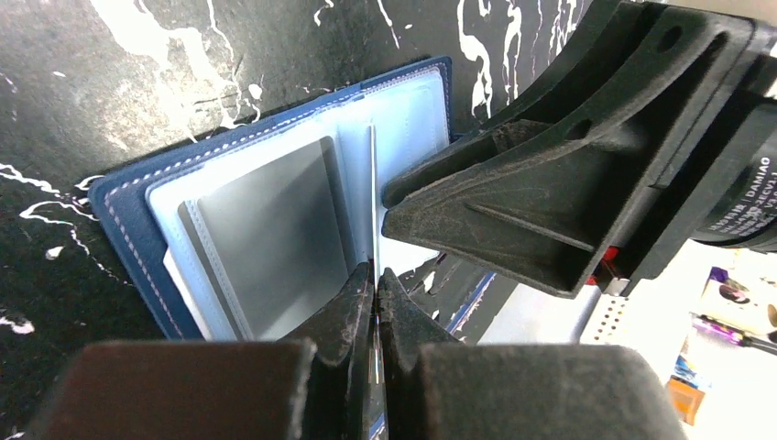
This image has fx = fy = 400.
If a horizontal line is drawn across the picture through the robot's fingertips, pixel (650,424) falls below it.
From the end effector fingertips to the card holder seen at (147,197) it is 7.9 centimetres.
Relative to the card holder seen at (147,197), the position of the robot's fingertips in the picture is lower.
